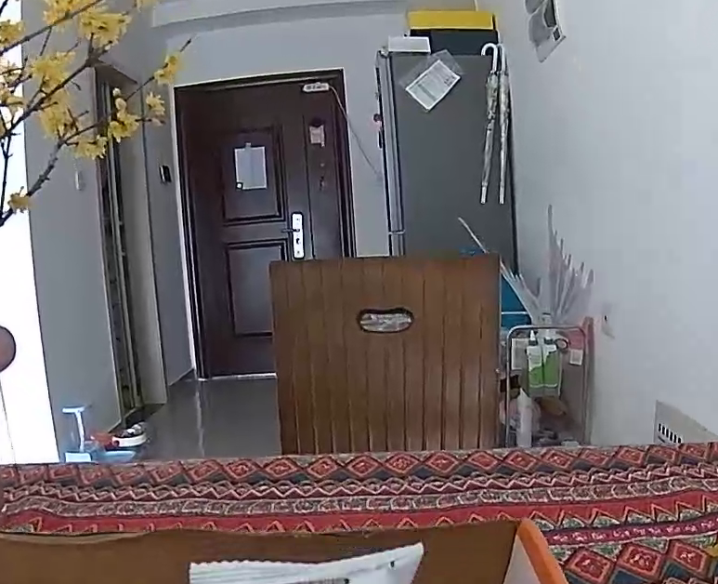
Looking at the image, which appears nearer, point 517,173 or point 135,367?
point 517,173

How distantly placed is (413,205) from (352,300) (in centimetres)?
194.9

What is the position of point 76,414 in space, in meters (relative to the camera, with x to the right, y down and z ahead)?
(-1.230, 0.499, 2.810)

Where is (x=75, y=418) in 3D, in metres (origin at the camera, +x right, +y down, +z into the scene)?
(-1.238, 0.521, 2.813)

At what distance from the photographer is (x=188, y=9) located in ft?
13.91

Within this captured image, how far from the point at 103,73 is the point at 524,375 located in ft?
9.69

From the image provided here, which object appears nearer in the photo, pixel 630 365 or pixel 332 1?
pixel 630 365

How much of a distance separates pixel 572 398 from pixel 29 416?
2.15 meters

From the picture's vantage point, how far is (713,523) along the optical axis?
0.43 metres

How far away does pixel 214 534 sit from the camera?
0.983ft

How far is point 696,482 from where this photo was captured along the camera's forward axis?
0.52 m

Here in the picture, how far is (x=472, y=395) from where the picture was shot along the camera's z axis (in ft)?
3.77

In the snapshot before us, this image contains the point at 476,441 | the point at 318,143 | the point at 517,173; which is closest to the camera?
the point at 476,441

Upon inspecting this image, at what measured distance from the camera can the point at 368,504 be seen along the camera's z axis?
510 mm

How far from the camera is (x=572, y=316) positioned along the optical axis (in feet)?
7.16

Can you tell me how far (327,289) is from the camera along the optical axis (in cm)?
119.8

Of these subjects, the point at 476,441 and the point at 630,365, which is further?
the point at 630,365

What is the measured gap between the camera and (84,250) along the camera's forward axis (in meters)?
3.21

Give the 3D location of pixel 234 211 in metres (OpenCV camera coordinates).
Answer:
(-0.860, -0.583, 4.827)

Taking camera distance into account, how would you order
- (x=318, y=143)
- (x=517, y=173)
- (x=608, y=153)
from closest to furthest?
(x=608, y=153), (x=517, y=173), (x=318, y=143)

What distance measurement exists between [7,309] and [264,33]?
104.86 inches

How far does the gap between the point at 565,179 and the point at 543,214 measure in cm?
33.9

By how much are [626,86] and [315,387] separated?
3.641ft
